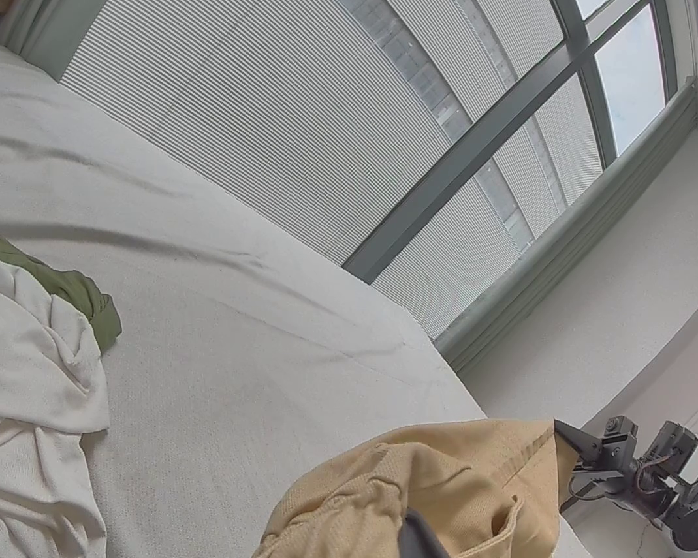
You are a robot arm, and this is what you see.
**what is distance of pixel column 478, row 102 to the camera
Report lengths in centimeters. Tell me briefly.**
From where the picture was taken, pixel column 478, row 102 is about 141.6 centimeters away.

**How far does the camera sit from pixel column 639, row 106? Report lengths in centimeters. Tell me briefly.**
The distance from the camera to pixel column 639, row 106 is 162.8 centimeters.

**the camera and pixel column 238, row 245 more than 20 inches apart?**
Yes.

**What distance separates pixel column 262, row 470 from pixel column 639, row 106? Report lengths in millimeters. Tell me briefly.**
The Euclidean distance from pixel column 262, row 470 to pixel column 639, row 106 measures 2684 millimeters.

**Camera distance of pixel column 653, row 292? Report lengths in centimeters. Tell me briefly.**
The camera is separated from pixel column 653, row 292 by 162.5 centimeters.

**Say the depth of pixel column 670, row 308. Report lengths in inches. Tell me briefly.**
The depth of pixel column 670, row 308 is 60.4 inches.

